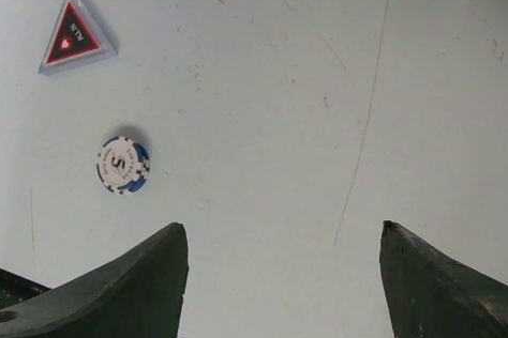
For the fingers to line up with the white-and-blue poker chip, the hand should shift 118 millimetres to the left.
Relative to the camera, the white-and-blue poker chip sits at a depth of 340 millimetres.
